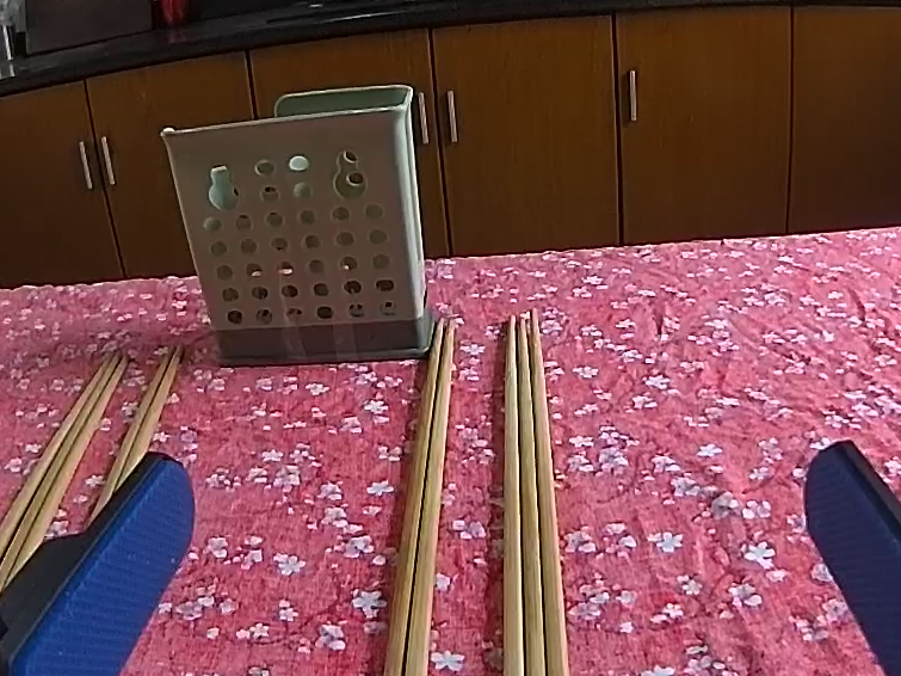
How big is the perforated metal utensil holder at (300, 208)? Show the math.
Actual size ≈ 15.8 cm
Opposite edges: (287, 95), (309, 362)
Size in the image = √((309 - 287)² + (362 - 95)²) = 268 px
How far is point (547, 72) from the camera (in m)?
1.519
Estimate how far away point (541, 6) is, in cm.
146.8
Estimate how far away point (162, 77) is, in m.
1.426
